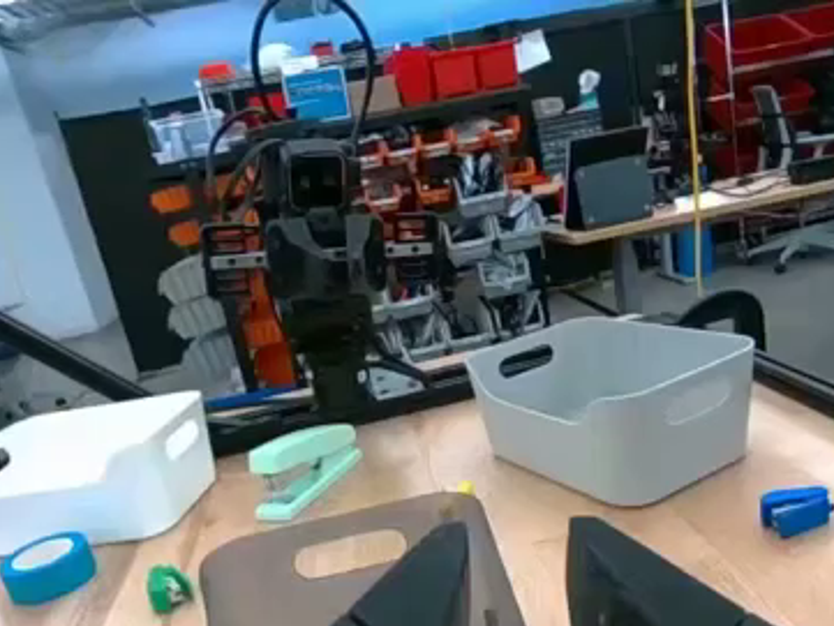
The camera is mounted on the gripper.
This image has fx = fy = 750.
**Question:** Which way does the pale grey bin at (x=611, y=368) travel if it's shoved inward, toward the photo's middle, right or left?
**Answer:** Left.

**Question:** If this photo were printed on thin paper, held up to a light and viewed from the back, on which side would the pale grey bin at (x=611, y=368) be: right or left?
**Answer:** Left.

